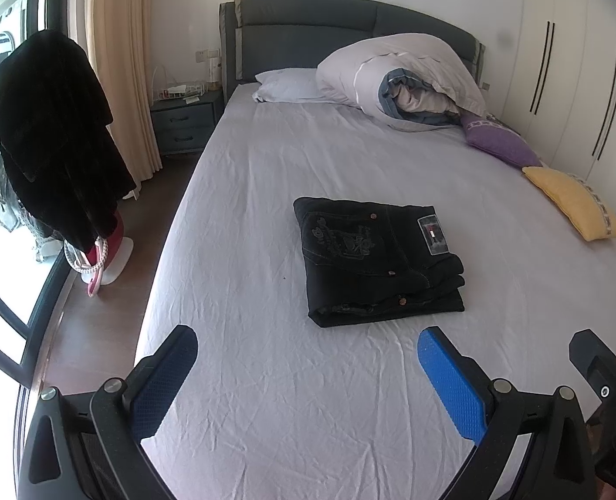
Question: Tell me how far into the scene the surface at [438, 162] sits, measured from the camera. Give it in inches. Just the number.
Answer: 28.9

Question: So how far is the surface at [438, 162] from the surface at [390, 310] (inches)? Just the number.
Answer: 23.4

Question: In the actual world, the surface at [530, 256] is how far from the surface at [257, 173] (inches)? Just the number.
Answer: 26.9

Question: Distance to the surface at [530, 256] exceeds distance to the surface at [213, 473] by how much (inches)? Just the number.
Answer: 10.6

